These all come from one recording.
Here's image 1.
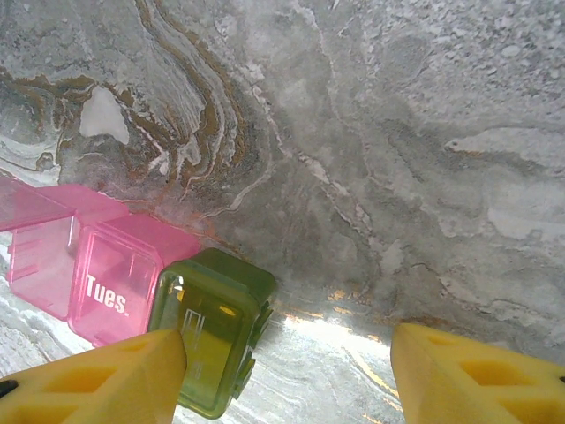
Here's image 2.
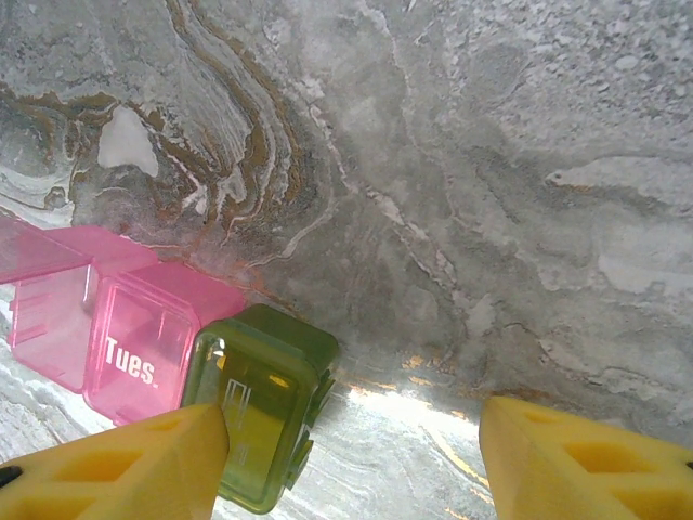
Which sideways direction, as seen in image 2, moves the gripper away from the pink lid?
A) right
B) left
A
